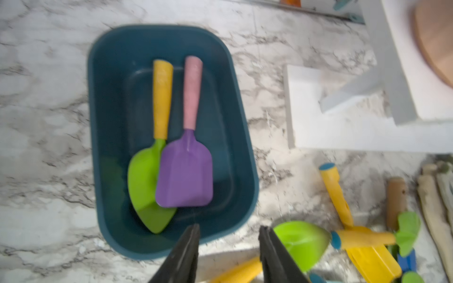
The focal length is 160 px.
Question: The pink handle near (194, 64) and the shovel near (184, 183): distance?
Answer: About 15.8 centimeters, straight-line.

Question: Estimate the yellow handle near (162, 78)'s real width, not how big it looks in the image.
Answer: Maybe 2.3 centimeters.

